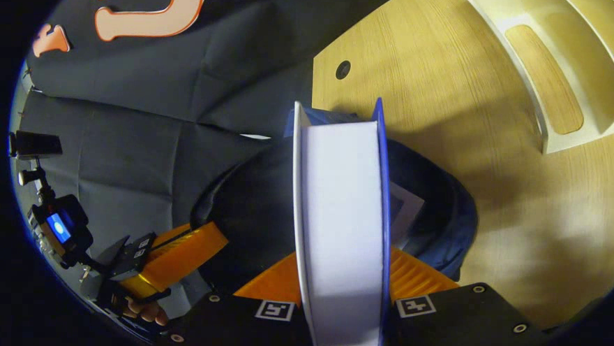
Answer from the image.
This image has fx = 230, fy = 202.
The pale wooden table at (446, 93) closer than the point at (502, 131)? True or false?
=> False
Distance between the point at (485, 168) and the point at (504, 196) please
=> 0.052 meters
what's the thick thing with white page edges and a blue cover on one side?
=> it's a thick book.
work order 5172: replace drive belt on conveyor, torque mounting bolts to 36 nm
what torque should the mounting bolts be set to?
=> 36 nm
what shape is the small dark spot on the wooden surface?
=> round
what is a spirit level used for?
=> it's used to check whether a surface is perfectly horizontal or vertical.
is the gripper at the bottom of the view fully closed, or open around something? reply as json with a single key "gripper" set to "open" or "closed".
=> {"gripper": "open"}
